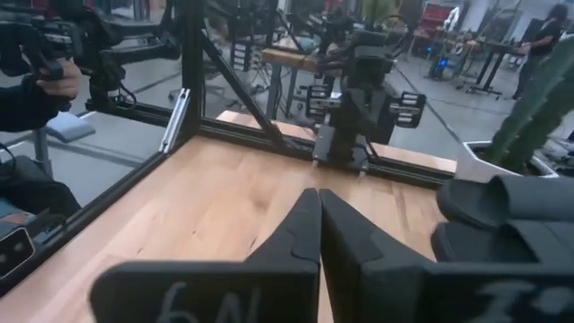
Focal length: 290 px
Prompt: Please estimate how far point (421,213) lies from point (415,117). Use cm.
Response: Just about 21.0 cm.

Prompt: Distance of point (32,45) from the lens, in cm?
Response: 48.9 cm.

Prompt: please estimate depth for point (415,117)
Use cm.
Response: 46.4 cm or so.

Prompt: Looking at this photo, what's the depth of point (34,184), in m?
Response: Roughly 0.761 m.

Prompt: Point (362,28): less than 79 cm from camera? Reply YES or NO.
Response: YES.

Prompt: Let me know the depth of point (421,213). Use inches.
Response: It's 22.5 in away.

